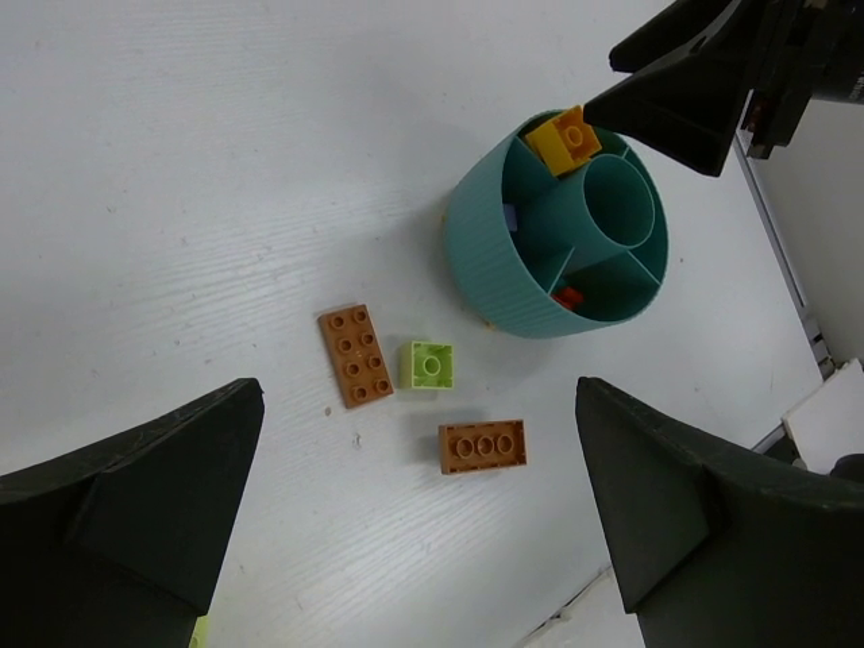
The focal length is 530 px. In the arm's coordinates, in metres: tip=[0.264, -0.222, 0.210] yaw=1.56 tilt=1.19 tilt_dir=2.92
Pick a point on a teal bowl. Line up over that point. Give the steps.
Teal bowl: at (508, 282)
Spot straight below the gripper: (276, 430)
Offset right in the image ≈ 0.121 m
Offset up in the image ≈ 0.089 m
Image right, in the arm's axes = (cos(yaw), sin(yaw)) = (cos(1.56), sin(1.56)) = (0.011, 1.000)
Image up, in the arm's axes = (-sin(yaw), cos(yaw)) = (-1.000, 0.011)
Move = offset right × image right + offset up × image up = 0.121 × (0.011, 1.000) + 0.089 × (-1.000, 0.011) = (-0.088, 0.122) m
Target = tip + move = (0.264, -0.222) + (-0.088, 0.122) = (0.176, -0.100) m
Length of the move = √((-0.088)² + 0.122²) = 0.150 m
Lined up before moving (within 0.02 m)? 0.150 ≥ 0.02, so no
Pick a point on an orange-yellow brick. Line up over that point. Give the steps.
Orange-yellow brick: at (564, 142)
Spot straight below the gripper: (276, 430)
Offset right in the image ≈ 0.141 m
Offset up in the image ≈ 0.173 m
Image right, in the arm's axes = (cos(yaw), sin(yaw)) = (cos(1.56), sin(1.56)) = (0.011, 1.000)
Image up, in the arm's axes = (-sin(yaw), cos(yaw)) = (-1.000, 0.011)
Move = offset right × image right + offset up × image up = 0.141 × (0.011, 1.000) + 0.173 × (-1.000, 0.011) = (-0.171, 0.143) m
Target = tip + move = (0.264, -0.222) + (-0.171, 0.143) = (0.093, -0.079) m
Length of the move = √((-0.171)² + 0.143²) = 0.223 m
Lined up before moving (within 0.02 m)? 0.223 ≥ 0.02, so no
